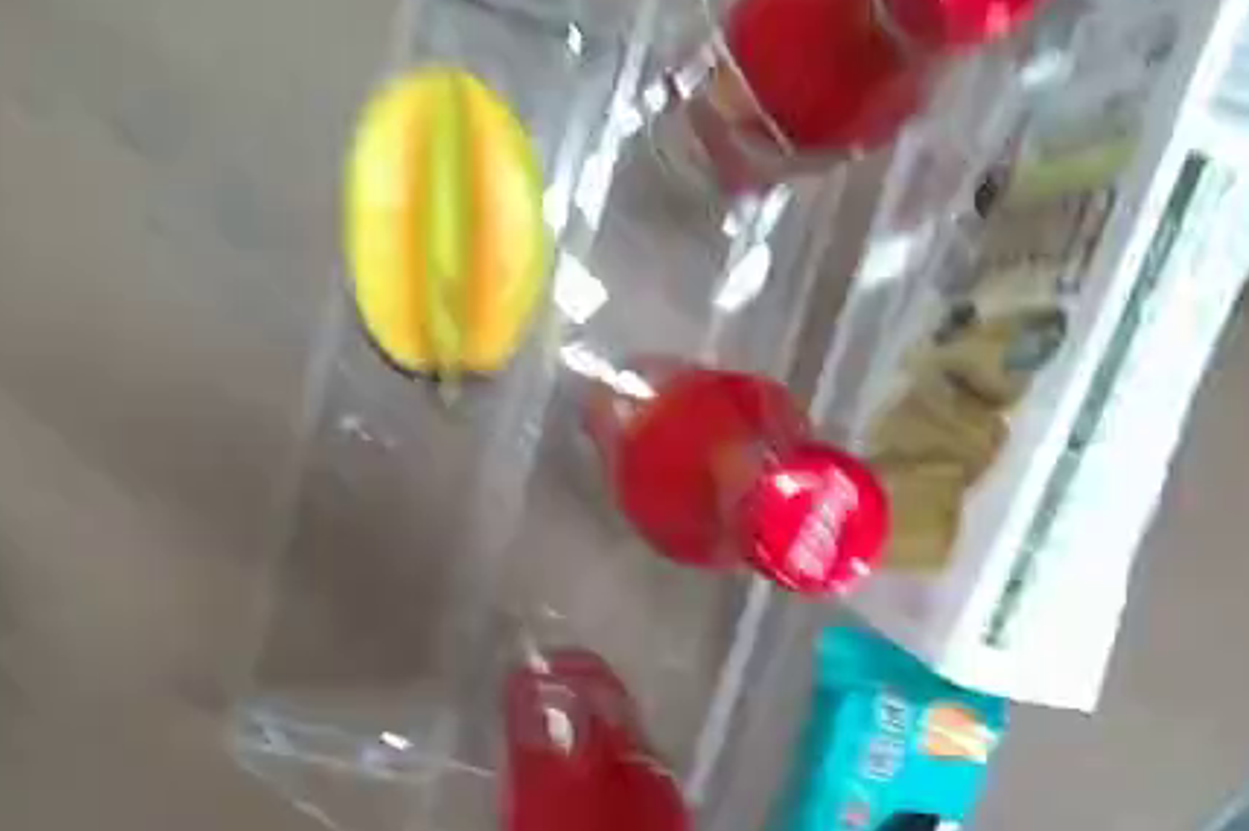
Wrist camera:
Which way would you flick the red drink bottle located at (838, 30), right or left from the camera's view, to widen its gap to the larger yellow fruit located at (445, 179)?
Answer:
Right
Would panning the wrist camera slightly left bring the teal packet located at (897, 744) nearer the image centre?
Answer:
No
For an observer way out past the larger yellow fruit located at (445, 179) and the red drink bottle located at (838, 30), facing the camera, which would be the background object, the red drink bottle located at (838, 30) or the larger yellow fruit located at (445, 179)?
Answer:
The red drink bottle
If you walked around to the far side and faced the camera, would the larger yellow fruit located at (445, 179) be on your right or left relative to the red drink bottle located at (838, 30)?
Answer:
Right
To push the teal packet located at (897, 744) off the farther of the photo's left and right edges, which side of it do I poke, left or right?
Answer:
Right
